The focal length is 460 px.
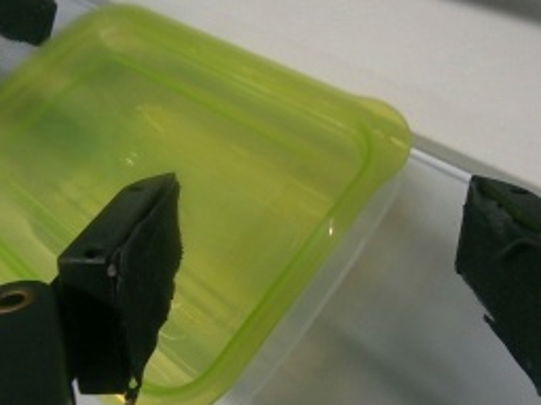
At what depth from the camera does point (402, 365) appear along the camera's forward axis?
5.94 inches

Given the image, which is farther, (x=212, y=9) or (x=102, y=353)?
(x=212, y=9)

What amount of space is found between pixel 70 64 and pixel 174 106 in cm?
7.4

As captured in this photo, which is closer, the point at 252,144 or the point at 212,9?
the point at 252,144

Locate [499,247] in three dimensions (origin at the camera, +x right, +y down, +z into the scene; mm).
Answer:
(44, 9, 88)

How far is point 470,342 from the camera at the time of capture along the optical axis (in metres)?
0.150

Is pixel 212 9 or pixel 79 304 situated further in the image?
pixel 212 9

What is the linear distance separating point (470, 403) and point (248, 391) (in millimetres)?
70

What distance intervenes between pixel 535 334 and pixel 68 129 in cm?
22.0

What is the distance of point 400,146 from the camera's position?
0.604 feet

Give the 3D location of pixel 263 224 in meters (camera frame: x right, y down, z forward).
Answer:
(-0.003, 0.009, 0.185)

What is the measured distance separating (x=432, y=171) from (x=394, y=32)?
0.070m

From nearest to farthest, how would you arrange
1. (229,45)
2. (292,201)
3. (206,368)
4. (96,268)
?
(96,268), (206,368), (292,201), (229,45)

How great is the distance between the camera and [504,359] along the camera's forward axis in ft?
0.479

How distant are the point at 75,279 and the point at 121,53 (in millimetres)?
209

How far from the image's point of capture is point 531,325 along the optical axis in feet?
0.264

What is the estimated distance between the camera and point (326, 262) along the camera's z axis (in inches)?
6.79

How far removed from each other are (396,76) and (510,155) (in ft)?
0.186

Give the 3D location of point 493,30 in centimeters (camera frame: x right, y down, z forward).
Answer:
(9.7, -7.5, 19.5)

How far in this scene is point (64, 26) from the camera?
0.910 ft

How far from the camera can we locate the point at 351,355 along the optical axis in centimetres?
15.5

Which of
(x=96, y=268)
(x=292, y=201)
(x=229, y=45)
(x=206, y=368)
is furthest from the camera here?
(x=229, y=45)

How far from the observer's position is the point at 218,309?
0.171 m
